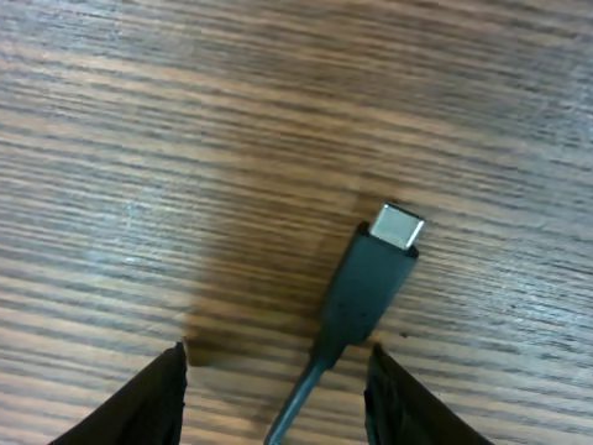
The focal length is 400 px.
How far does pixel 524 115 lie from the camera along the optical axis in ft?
0.22

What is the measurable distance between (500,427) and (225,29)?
0.374ft

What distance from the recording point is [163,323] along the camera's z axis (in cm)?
9.5

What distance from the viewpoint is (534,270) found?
0.08 metres

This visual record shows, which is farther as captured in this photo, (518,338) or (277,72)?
(518,338)

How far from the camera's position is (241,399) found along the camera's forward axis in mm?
106

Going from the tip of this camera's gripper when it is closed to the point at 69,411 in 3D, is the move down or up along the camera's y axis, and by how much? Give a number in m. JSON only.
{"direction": "down", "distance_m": 0.021}

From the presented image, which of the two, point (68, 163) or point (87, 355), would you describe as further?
point (87, 355)

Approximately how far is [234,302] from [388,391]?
0.04m

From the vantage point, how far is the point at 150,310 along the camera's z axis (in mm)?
93

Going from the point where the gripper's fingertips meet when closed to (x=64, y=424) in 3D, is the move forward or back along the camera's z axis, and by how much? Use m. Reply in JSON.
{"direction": "forward", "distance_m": 0.022}

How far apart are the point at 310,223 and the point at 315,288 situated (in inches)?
0.64

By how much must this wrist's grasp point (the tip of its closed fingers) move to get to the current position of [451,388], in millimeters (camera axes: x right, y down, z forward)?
(43, 6, 5)

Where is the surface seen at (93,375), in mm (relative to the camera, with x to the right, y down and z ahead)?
(-55, 41, 105)

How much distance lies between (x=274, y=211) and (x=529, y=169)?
47 millimetres

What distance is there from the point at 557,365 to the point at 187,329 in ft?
0.28

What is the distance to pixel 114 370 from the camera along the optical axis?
4.09 inches

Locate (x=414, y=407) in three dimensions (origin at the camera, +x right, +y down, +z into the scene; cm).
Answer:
(1.9, 3.0, 6.7)

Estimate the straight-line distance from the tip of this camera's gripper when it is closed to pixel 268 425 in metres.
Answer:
0.03

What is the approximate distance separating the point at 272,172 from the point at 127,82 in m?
0.03

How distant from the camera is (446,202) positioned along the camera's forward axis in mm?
76

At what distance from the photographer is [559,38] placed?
63 millimetres

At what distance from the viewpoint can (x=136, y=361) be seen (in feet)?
0.33

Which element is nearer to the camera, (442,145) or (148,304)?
(442,145)

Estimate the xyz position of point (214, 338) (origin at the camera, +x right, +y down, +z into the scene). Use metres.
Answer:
(-0.020, 0.028, 0.096)
